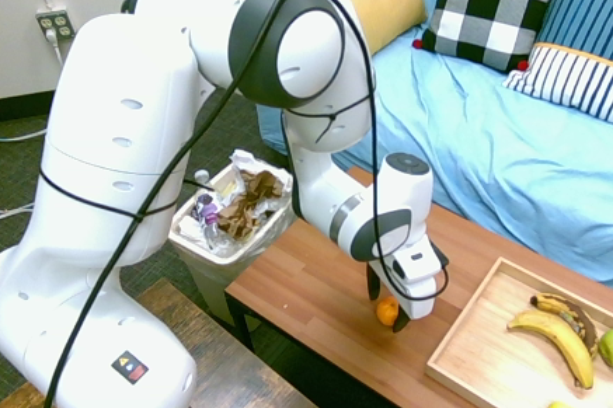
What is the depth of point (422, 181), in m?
0.83
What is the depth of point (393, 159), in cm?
84.8
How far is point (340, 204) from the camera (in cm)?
82.3
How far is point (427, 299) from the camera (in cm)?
91.8
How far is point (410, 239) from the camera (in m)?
0.84
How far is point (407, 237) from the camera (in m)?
0.83
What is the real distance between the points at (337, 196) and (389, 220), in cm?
8.8
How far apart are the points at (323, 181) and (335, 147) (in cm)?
20.6
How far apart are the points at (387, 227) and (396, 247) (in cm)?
4.3
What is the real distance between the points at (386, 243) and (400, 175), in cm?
10.2
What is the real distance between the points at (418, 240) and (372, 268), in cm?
17.3
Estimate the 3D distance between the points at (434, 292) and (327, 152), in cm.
38.0
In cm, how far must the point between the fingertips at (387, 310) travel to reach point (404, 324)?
5.2
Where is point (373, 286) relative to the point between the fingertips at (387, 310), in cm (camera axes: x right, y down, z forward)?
-2.7, -4.5, 0.0
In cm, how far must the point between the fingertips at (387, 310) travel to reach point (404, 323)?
5.5
